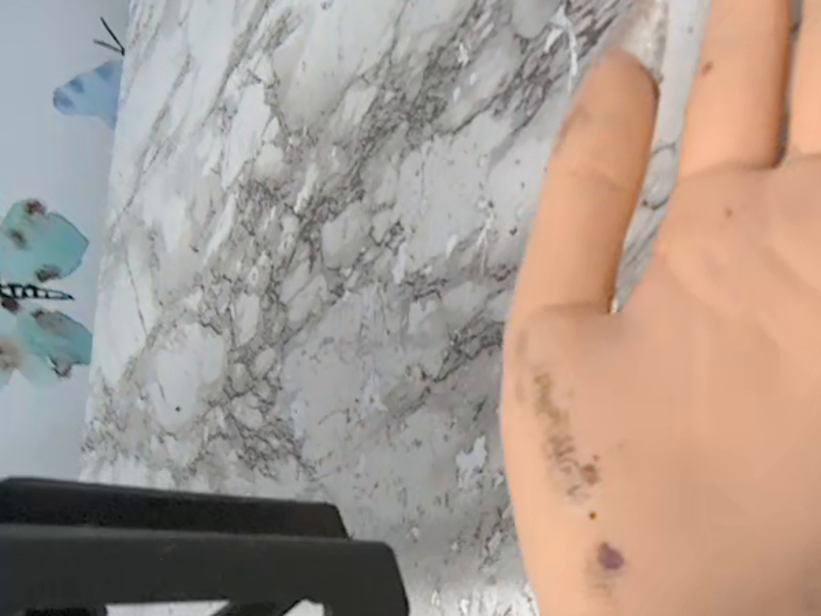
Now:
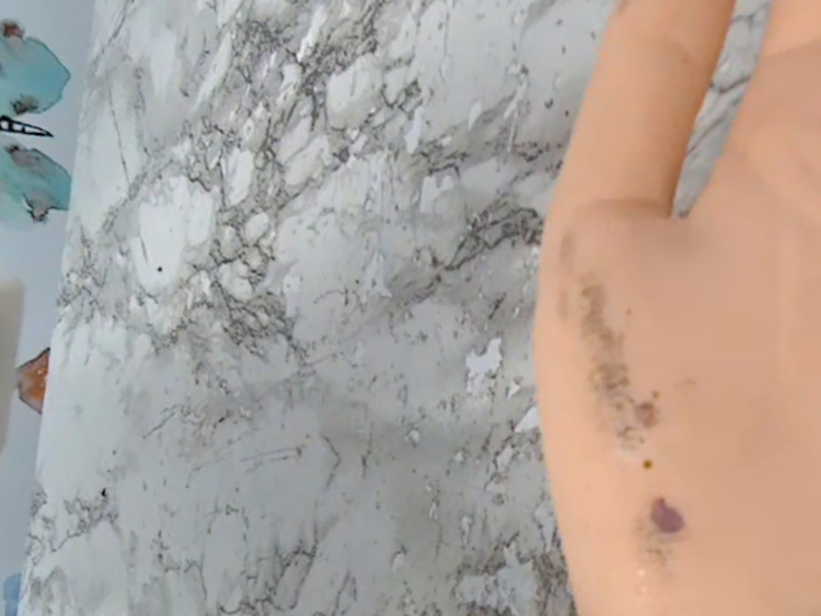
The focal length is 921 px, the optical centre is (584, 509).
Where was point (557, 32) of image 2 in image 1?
[516, 170]
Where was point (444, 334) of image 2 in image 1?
[435, 439]
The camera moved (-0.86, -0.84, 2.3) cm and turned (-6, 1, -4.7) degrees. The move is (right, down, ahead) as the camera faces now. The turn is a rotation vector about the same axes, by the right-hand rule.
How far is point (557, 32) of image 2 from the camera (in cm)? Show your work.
Match in image 1: (516, 170)
Lens distortion: small, but non-square pixels can throw off triangulation
Depth ~ 22.8 cm
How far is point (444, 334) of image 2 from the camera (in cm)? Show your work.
Match in image 1: (435, 439)
Lens distortion: small, but non-square pixels can throw off triangulation
Depth ~ 25.0 cm
